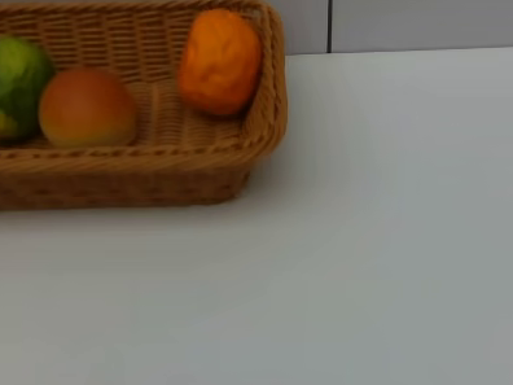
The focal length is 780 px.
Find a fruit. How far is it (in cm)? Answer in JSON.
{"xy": [223, 51], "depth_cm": 54.5}
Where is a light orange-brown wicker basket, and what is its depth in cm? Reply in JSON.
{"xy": [188, 156], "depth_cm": 48.2}
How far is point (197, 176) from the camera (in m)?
0.511
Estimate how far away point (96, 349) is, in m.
0.468
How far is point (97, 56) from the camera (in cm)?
62.3
